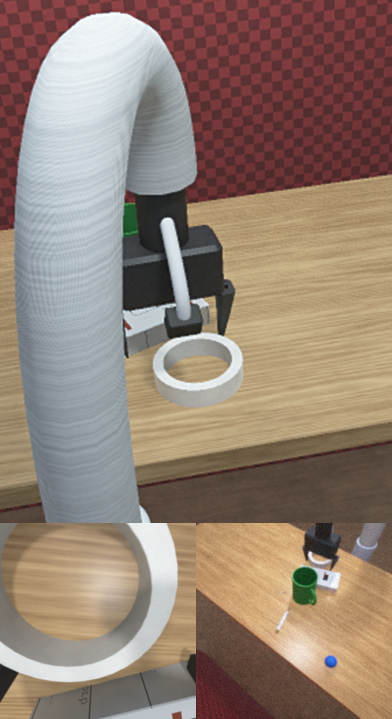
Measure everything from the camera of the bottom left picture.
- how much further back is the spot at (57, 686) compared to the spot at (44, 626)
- 2.4 centimetres
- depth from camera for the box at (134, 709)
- 9.3 centimetres
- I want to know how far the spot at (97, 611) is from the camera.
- 9.3 centimetres
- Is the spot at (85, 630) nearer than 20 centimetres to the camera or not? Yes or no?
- Yes
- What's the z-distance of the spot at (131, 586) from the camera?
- 8.5 centimetres
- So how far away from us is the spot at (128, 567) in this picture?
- 8.0 centimetres
